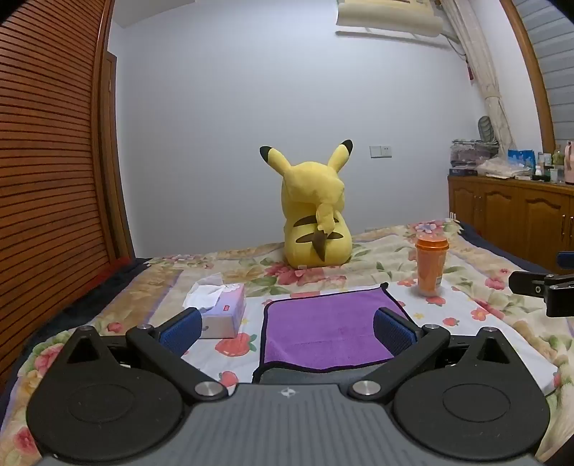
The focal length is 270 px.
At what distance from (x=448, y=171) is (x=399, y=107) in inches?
25.80

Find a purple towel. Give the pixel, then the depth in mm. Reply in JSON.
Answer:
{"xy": [323, 328], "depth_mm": 502}

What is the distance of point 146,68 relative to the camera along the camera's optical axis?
1532 mm

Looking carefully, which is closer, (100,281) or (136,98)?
(100,281)

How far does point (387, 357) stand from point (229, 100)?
187.2cm

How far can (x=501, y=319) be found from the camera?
41.4 centimetres

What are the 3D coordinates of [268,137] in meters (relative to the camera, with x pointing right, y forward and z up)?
(-0.150, 1.760, 0.775)

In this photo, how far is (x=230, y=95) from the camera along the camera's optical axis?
1.655m

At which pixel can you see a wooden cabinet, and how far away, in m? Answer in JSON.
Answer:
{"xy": [513, 215], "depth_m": 1.175}

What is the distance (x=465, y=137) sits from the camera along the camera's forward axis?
176.1cm

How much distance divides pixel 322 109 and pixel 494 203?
135.9cm

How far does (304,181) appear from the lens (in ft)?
2.720

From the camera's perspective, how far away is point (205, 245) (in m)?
1.939

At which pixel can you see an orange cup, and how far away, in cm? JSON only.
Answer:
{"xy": [431, 265], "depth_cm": 55.0}

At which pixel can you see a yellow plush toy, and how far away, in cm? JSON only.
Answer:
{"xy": [314, 215], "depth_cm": 87.9}

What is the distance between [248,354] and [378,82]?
2.041 metres

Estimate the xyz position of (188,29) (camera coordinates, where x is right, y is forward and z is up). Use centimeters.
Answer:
(-80.1, 146.1, 173.6)

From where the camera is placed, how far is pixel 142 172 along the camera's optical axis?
1763mm

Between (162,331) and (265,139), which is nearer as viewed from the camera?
(162,331)

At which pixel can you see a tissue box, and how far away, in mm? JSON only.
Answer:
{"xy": [222, 315], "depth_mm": 491}

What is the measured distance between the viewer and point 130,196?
5.929ft

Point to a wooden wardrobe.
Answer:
(47, 161)

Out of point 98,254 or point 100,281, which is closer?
point 100,281
